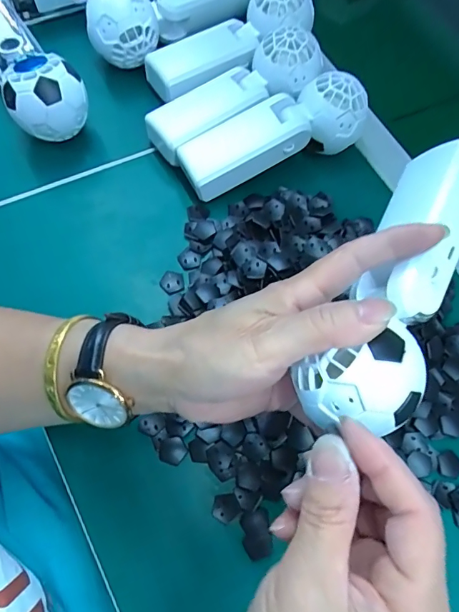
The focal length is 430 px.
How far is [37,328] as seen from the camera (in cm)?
23.5

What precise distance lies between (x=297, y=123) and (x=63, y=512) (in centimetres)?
35.2

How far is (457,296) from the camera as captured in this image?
0.352 meters

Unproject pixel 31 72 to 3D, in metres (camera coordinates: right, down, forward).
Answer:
(-0.148, -0.174, 0.342)

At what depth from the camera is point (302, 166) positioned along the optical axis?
0.400 meters

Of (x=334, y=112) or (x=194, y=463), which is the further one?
(x=334, y=112)

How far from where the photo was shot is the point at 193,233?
36.4 cm

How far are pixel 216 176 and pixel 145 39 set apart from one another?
0.520ft

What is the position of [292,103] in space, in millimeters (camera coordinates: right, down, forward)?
(54, -168, 374)

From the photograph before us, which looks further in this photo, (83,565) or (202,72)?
(202,72)

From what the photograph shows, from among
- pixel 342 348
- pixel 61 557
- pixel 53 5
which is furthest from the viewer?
pixel 53 5

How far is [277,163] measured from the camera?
0.378 m

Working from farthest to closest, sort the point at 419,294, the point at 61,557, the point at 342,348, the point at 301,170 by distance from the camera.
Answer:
the point at 301,170, the point at 61,557, the point at 419,294, the point at 342,348

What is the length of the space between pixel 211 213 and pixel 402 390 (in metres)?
0.241

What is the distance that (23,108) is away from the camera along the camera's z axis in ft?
1.156

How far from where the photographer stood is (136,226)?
1.202 feet

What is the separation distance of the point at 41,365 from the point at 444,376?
0.904 feet

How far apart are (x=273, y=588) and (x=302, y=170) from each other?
343 millimetres

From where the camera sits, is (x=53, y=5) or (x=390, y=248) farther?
(x=53, y=5)

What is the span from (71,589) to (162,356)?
18.7 cm

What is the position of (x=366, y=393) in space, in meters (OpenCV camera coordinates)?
(0.060, 0.039, 0.182)

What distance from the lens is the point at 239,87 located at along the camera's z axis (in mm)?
395

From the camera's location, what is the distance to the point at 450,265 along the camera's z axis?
21.9 cm
